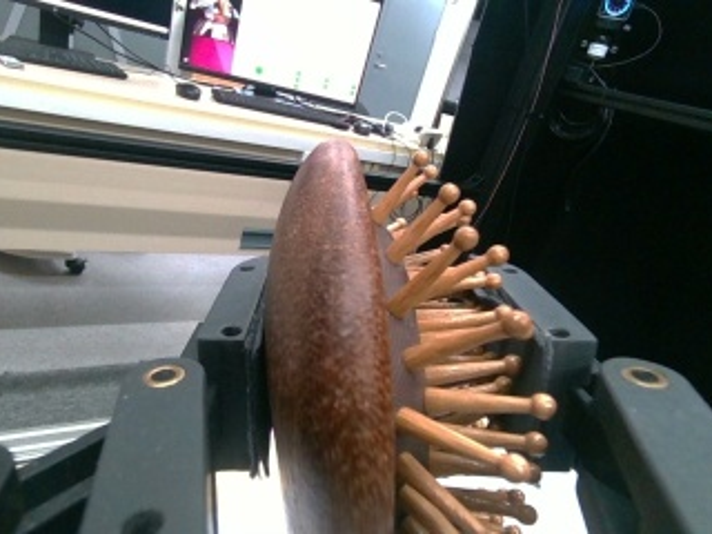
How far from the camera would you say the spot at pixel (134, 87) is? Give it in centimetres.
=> I'd say 123.0 cm.
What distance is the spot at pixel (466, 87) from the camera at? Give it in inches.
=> Maybe 49.6 in.
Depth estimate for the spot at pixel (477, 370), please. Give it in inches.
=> Its depth is about 3.5 in.
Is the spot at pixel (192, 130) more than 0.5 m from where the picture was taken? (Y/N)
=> Y
